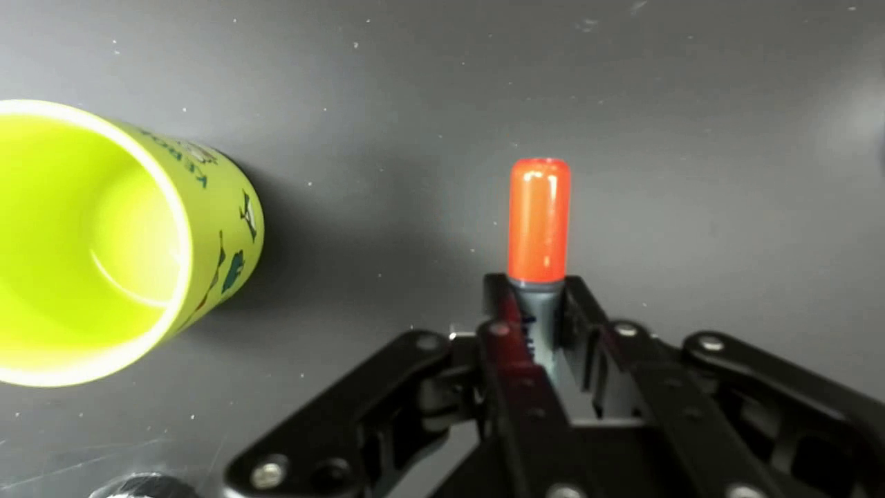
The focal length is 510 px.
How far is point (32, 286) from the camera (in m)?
0.19
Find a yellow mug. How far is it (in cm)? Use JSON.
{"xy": [133, 237], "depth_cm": 23.4}
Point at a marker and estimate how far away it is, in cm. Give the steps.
Pixel: (539, 173)
Endpoints: (507, 266), (564, 268)
Size in the image = √((564 - 507)² + (268 - 266)²) = 57 px
Real size ≈ 1.8 cm
Depth = focal length · real size / size in the image = 510 · 1.8 / 57 = 16.1 cm
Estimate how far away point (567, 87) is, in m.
0.26
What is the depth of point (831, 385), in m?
0.11
